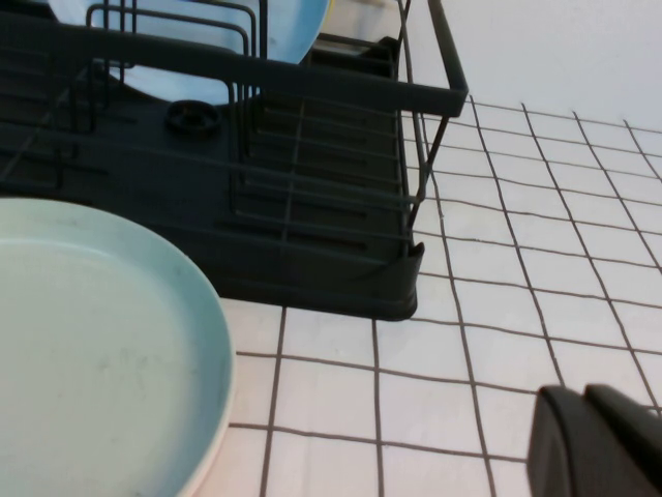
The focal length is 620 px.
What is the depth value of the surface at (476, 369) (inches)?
13 in

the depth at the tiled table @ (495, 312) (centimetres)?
37 cm

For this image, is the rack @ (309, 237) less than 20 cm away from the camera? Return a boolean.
False

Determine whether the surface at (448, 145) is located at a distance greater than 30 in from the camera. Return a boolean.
False

